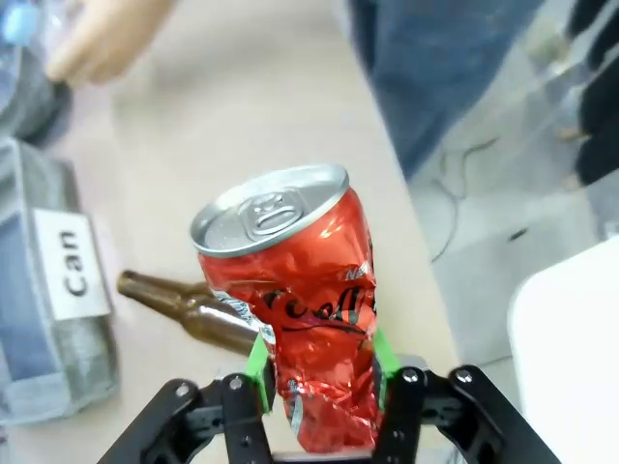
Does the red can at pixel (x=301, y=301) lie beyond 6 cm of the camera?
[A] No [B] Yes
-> B
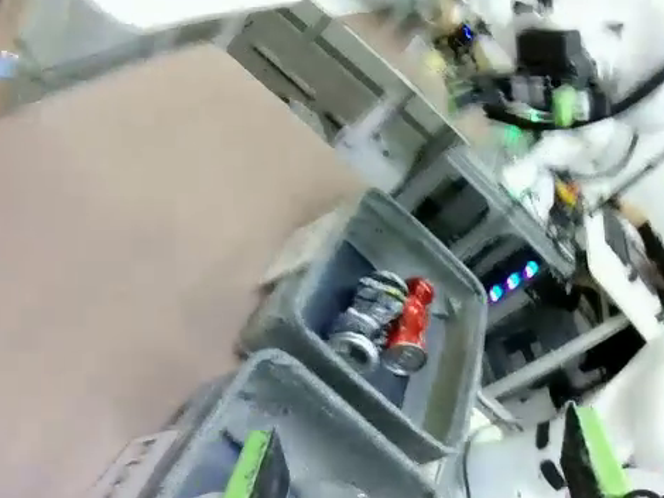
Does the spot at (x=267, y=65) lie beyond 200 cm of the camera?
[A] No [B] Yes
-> B
